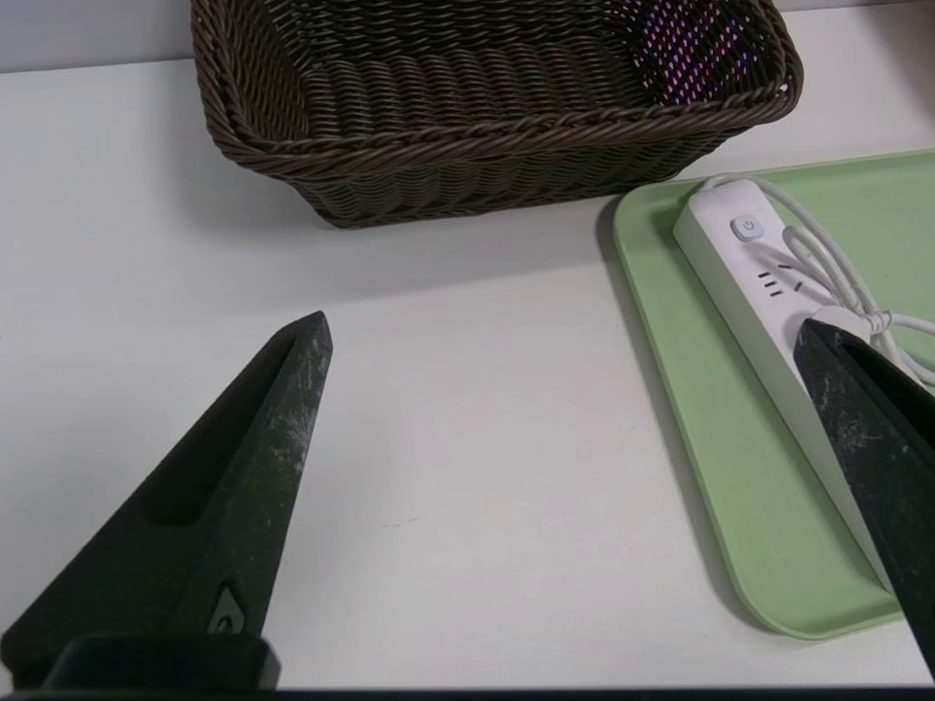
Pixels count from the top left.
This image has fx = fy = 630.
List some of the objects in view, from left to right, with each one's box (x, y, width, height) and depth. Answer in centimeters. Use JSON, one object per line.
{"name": "dark brown wicker basket", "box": [192, 0, 610, 227], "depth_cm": 40.3}
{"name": "white power strip", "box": [674, 180, 216, 409], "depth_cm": 35.7}

